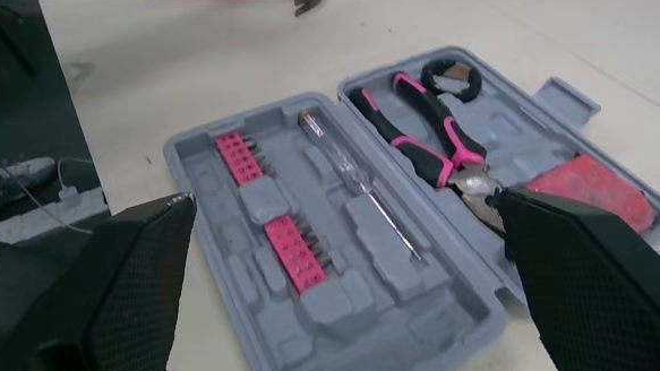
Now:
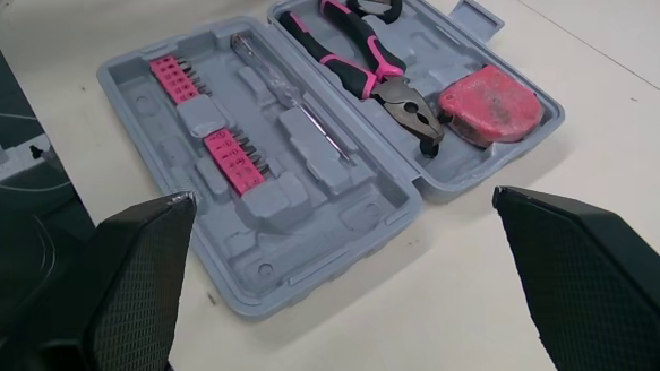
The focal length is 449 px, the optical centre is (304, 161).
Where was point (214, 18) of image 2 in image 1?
[283, 94]
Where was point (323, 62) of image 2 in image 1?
[394, 145]
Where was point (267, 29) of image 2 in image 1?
[337, 107]
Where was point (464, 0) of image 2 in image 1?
[552, 80]
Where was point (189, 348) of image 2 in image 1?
out of view
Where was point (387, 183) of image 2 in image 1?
[465, 291]
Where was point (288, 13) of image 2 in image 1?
[359, 89]
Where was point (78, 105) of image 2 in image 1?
[143, 179]
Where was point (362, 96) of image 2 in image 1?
[437, 185]
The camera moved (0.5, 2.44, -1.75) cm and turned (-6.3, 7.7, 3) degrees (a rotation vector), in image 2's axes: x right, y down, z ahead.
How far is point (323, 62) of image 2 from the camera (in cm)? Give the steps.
Same point in image 1: (394, 145)
Lens distortion: small
With the camera's turn undone = (394, 145) rotated by (6.3, -7.7, -3) degrees = (331, 93)
Parallax in y = 93 - 62 = 31 px
Pixels from centre = 93 - 161 = -68 px
Depth = (focal length * move down - pixels from centre * move ahead) / parallax = (449 * 2.44 - (-68) * (-1.75)) / 31 = (1095.56 - 119) / 31 = 976.56 / 31 = 31.5 cm
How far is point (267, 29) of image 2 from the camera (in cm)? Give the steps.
Same point in image 1: (337, 107)
Lens distortion: small
With the camera's turn undone = (337, 107) rotated by (6.3, -7.7, -3) degrees = (272, 56)
Parallax in y = 56 - 29 = 27 px
Pixels from centre = 56 - 161 = -105 px
Depth = (focal length * move down - pixels from centre * move ahead) / parallax = (449 * 2.44 - (-105) * (-1.75)) / 27 = (1095.56 - 183.75) / 27 = 911.81 / 27 = 33.8 cm
